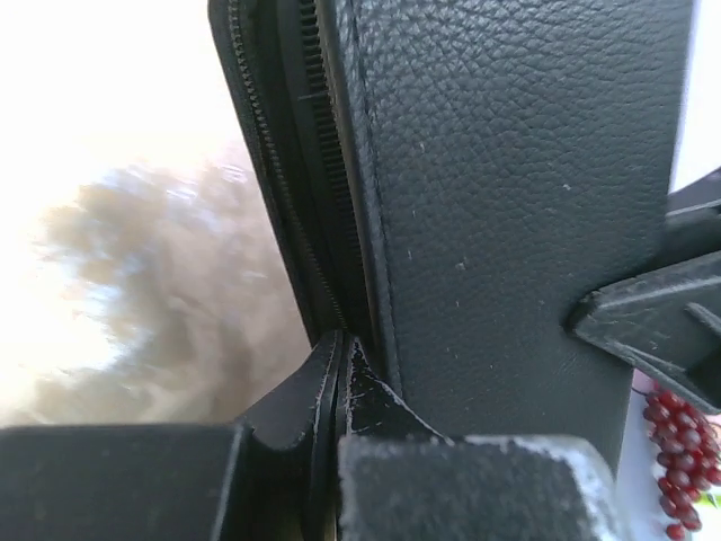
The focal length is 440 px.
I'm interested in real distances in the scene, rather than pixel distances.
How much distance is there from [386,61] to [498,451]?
0.231 ft

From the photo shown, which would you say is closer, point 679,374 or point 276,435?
point 276,435

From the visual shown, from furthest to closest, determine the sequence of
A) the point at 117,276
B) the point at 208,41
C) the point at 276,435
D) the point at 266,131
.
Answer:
the point at 208,41 → the point at 117,276 → the point at 266,131 → the point at 276,435

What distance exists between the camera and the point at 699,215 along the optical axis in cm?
13.1

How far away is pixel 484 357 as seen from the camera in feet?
0.404

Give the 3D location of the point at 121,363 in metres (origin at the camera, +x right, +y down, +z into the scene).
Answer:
(-0.070, 0.026, 0.124)

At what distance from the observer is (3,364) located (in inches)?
4.13

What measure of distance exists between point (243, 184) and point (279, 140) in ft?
0.242

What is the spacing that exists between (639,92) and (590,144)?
1.5cm

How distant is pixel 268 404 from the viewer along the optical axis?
0.283 feet

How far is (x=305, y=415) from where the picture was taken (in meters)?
0.081

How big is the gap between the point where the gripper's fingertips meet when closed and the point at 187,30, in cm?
12.5

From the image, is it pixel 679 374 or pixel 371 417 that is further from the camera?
pixel 679 374

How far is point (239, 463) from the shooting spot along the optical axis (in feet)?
0.120

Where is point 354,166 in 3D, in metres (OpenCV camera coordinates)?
(-0.003, -0.021, 0.087)

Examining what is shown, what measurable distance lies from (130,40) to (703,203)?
190 millimetres

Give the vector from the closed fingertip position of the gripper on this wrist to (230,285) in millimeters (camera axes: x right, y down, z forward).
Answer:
(-40, -20, 6)

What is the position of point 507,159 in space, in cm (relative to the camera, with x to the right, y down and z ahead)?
(3.1, -2.6, 9.8)

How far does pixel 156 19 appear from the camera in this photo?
14.8 cm

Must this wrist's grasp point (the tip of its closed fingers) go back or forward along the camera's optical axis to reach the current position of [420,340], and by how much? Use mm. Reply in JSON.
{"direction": "back", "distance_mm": 35}

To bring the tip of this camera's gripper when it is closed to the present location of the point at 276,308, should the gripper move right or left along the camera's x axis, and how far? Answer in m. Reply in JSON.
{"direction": "left", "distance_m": 0.027}

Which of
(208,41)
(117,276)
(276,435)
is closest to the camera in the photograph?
(276,435)

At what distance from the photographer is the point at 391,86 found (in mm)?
82

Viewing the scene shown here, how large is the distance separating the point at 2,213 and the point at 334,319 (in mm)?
89

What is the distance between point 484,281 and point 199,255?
94 millimetres

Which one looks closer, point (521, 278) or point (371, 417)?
point (371, 417)

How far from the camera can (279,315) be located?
168 mm
